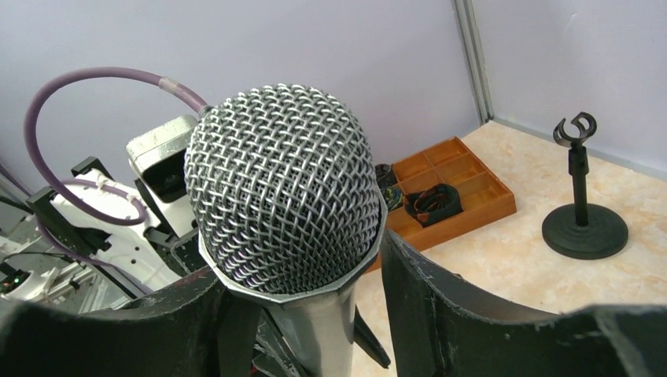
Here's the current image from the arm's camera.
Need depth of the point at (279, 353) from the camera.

17.8 cm

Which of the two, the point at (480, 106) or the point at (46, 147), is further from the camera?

the point at (480, 106)

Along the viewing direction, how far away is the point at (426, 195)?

67.7 cm

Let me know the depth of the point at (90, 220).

42.0 cm

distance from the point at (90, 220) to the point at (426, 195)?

55.3 cm

